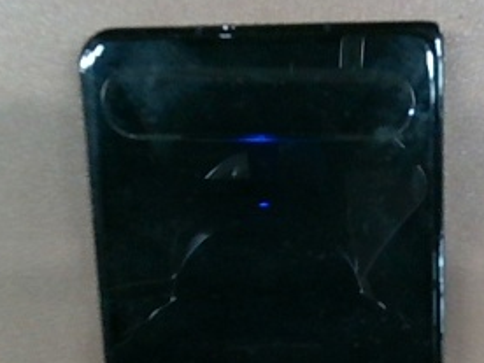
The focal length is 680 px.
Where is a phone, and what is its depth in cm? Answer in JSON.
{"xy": [263, 158], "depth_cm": 13.6}
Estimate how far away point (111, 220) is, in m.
0.14
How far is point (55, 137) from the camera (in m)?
0.14
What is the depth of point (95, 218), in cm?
13.8
